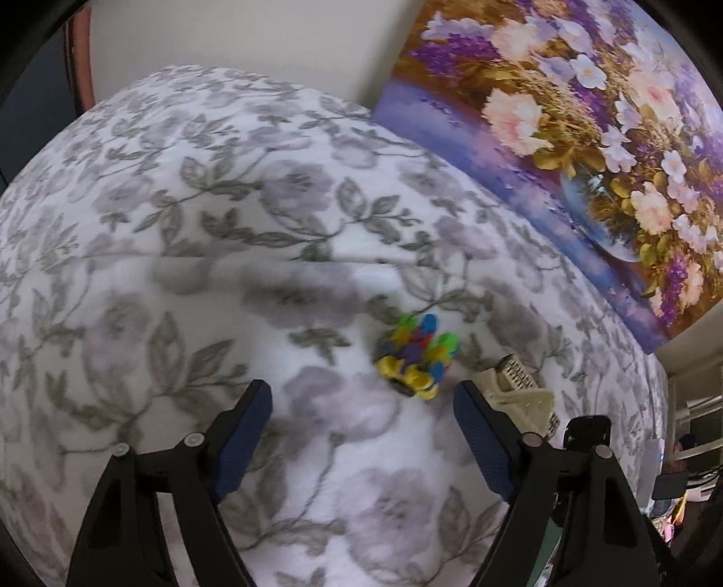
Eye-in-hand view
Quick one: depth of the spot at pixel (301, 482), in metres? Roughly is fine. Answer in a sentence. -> Looking through the camera, the spot at pixel (301, 482) is about 0.13 m away.
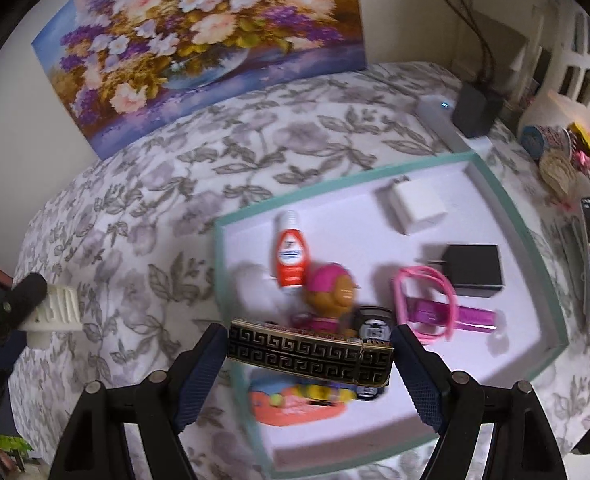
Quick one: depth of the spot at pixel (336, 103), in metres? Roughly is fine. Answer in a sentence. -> Looking through the camera, the spot at pixel (336, 103) is about 0.31 m away.
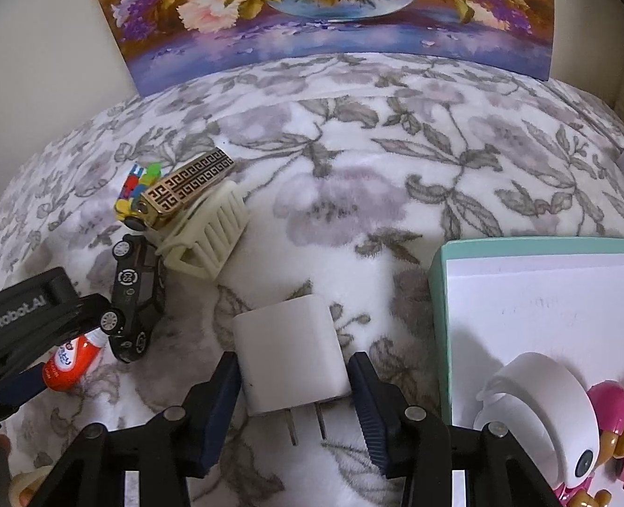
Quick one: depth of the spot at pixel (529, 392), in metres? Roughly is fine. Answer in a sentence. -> Looking through the camera, the spot at pixel (529, 392) is about 0.06 m away.
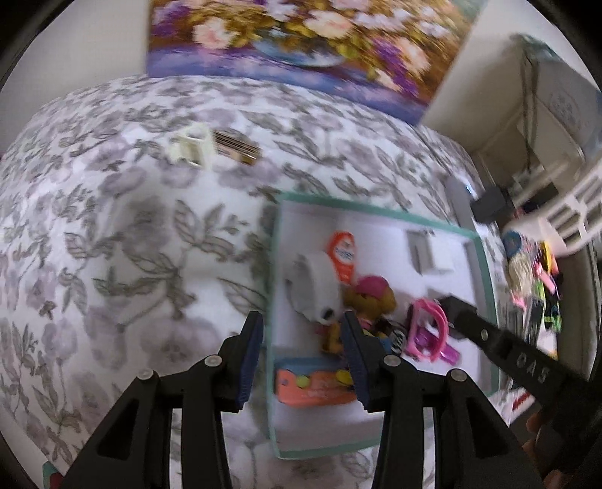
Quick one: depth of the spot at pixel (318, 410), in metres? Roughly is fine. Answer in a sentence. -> Looking through the camera, the spot at pixel (318, 410) is about 0.17 m away.
